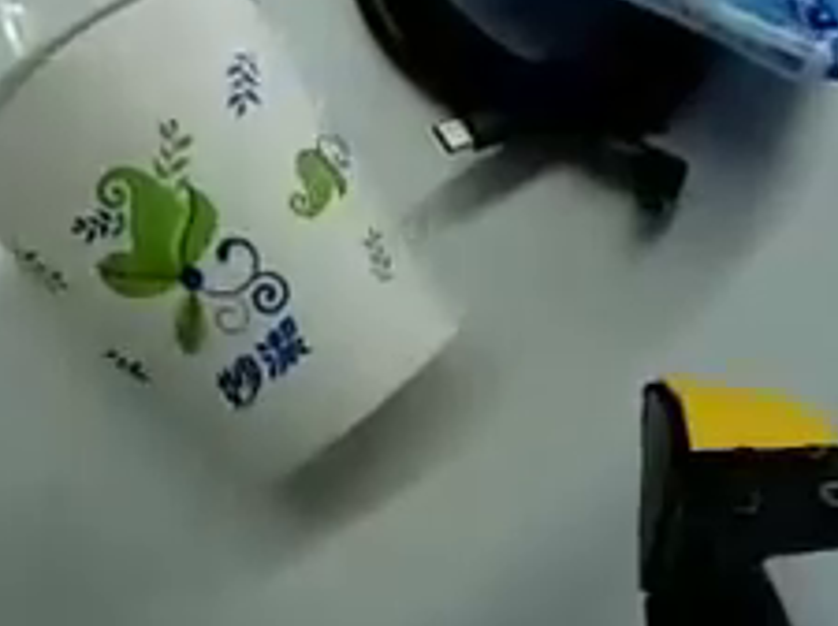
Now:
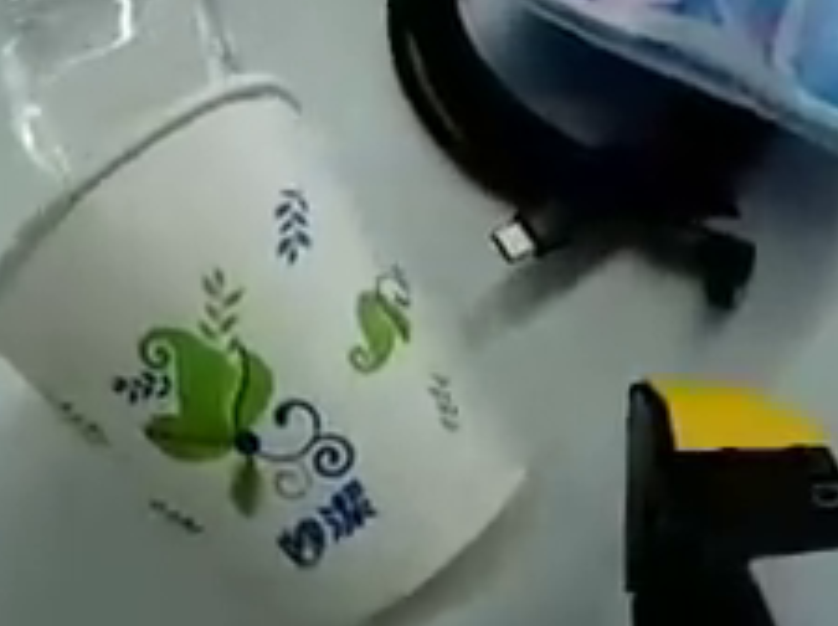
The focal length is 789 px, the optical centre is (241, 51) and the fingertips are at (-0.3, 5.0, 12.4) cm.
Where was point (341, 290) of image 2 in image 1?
[284, 144]
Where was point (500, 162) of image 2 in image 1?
[446, 72]
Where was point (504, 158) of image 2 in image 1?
[450, 70]
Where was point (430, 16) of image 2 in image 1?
out of view
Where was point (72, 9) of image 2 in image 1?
out of view
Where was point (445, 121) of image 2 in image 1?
[391, 29]
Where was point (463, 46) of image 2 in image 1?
out of view
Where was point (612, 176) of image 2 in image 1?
[551, 89]
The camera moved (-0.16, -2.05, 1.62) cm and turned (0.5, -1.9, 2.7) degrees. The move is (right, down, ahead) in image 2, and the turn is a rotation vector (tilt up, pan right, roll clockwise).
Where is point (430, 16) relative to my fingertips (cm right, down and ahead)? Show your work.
In image 1: out of view, so can't triangulate
Depth by eye ≈ 18.1 cm
Right of the camera = (x - centre x) * depth / focal length = (430 - 241) * 18.1 / 789 = 4.3 cm
Down from the camera = (y - centre y) * depth / focal length = (16 - 51) * 18.1 / 789 = -0.8 cm
Offset = (right, down, depth) - fingertips = (4.3, -0.8, 18.1) - (-0.3, 5.0, 12.4) = (4.6, -5.8, 5.7) cm
Between the fingers? no
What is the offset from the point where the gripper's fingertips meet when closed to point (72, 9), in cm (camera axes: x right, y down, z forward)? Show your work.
In image 1: out of view, so can't triangulate
Depth by eye ≈ 16.3 cm
Right of the camera = (x - centre x) * depth / focal length = (72 - 241) * 16.3 / 789 = -3.5 cm
Down from the camera = (y - centre y) * depth / focal length = (9 - 51) * 16.3 / 789 = -0.9 cm
Offset = (right, down, depth) - fingertips = (-3.5, -0.9, 16.3) - (-0.3, 5.0, 12.4) = (-3.2, -5.9, 3.9) cm
Between the fingers? no
